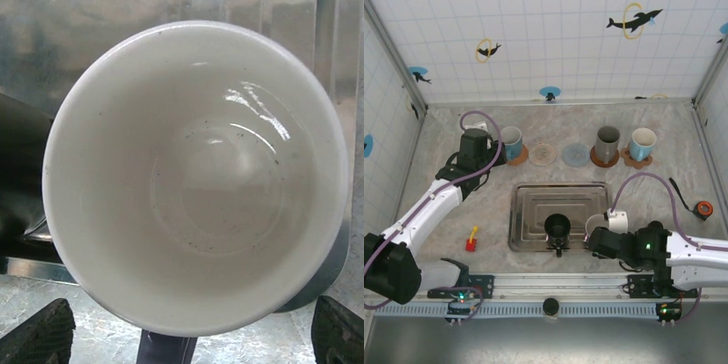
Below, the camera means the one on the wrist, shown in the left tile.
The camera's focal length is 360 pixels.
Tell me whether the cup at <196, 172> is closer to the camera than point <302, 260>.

No

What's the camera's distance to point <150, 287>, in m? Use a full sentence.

The distance between the lens and point <150, 287> is 0.113m.

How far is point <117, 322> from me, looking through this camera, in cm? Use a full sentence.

The estimated depth of point <117, 322> from the camera is 19.1cm.

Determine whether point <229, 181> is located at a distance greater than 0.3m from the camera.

No

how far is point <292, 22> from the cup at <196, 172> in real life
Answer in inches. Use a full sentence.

As the crow flies, the cup at <196, 172> to point <292, 22> is 3.6in.

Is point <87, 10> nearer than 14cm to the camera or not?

No

